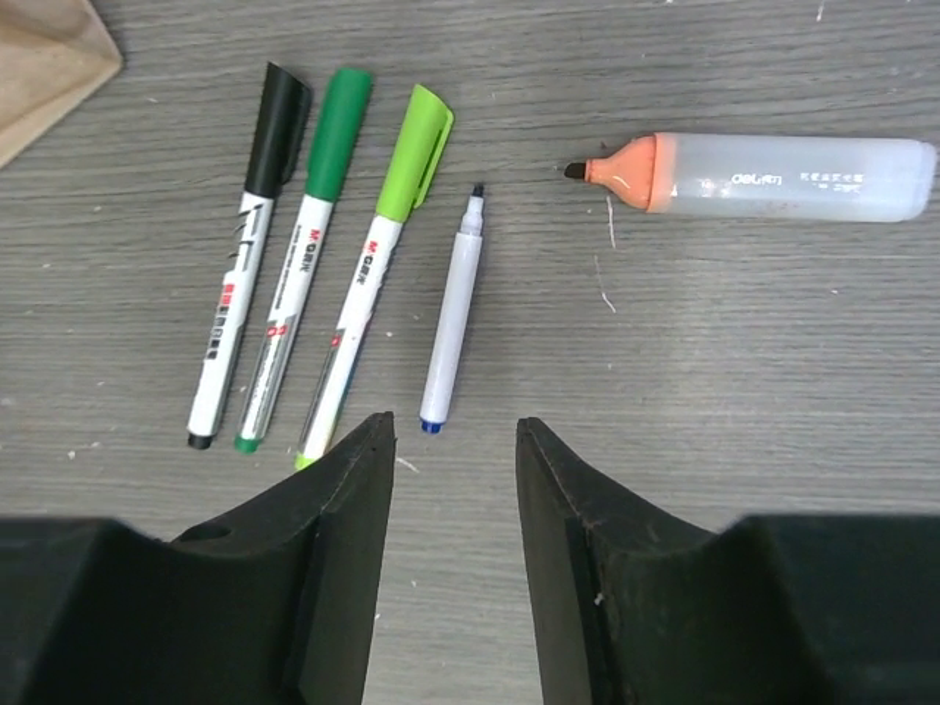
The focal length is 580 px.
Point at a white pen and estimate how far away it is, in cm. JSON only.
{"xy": [467, 243], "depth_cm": 19.1}
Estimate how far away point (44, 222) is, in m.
0.216
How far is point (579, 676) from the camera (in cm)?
7.2
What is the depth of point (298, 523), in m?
0.078
